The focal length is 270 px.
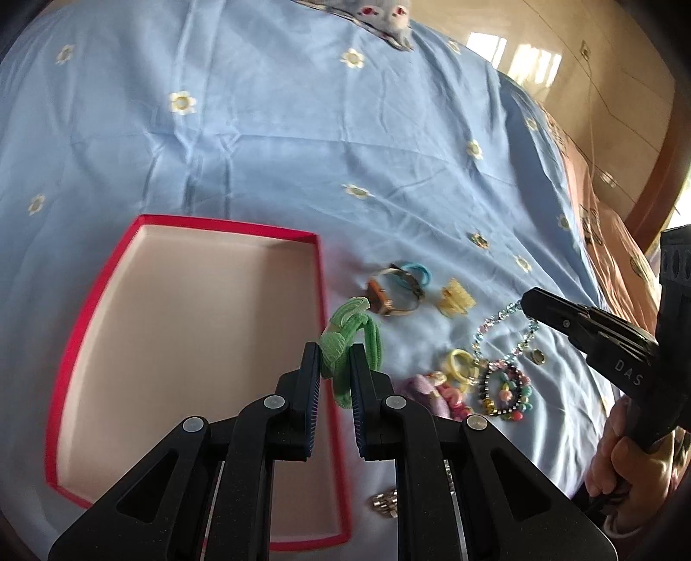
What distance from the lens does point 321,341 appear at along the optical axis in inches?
4.68

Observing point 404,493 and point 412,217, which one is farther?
point 412,217

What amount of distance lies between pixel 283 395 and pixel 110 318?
20.7cm

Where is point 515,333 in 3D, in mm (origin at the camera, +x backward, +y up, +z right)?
(-281, -64, 235)

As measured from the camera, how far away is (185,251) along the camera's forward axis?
0.251m

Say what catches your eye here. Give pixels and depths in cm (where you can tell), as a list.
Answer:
- pale beaded necklace [497,324]
- green hair tie [348,339]
- red-edged box [322,276]: 24.4 cm

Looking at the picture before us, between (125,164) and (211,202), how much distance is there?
18.6 cm

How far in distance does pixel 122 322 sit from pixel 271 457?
20.4cm

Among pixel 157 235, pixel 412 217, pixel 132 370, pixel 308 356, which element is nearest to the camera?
pixel 308 356

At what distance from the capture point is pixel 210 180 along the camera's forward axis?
0.340m

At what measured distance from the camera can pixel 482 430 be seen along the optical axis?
0.201 ft

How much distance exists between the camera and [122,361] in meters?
0.158

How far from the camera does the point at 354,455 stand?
0.535ft

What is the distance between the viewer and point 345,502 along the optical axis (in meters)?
0.125

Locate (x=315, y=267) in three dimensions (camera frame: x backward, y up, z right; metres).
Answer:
(-0.272, 0.017, -0.018)

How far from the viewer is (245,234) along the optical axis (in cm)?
27.4

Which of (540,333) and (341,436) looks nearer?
(341,436)

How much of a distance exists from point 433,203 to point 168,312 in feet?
1.419
